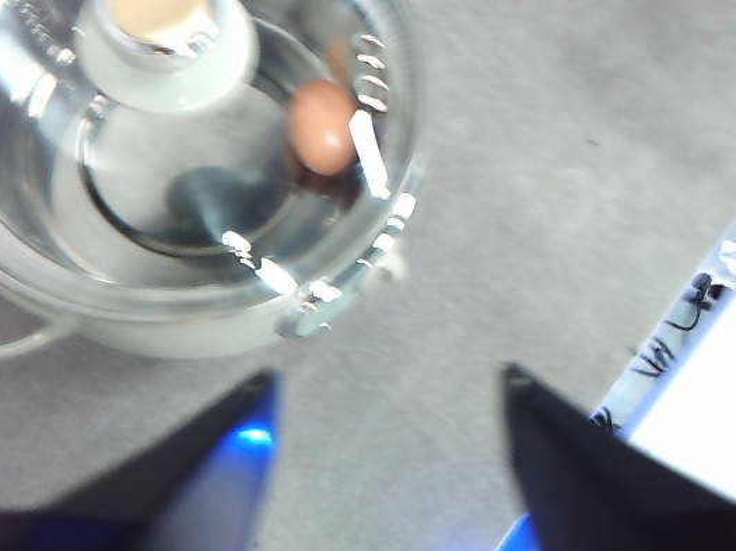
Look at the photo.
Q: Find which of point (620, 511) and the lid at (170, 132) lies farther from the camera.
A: the lid at (170, 132)
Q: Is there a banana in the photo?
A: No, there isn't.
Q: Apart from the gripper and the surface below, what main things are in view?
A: a brown egg, a clear round lid with a white knob, a white item with black handwriting at its edge
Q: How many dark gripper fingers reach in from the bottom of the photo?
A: There are two gripper fingers.
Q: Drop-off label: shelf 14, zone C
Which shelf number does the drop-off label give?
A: shelf 14
